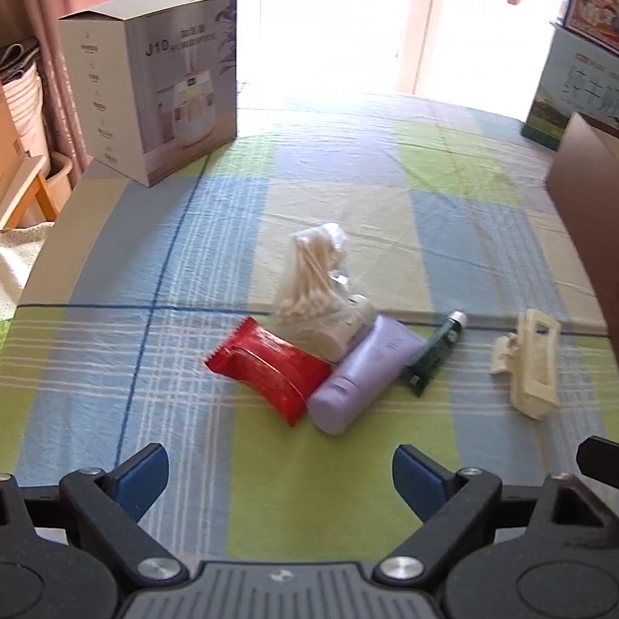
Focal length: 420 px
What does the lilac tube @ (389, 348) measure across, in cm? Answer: 3.2 centimetres
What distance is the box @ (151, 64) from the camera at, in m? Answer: 0.283 metres
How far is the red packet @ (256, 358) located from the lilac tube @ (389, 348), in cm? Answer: 9.2 centimetres
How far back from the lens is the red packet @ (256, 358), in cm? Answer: 25.7 centimetres
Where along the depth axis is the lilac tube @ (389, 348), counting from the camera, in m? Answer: 0.278 metres
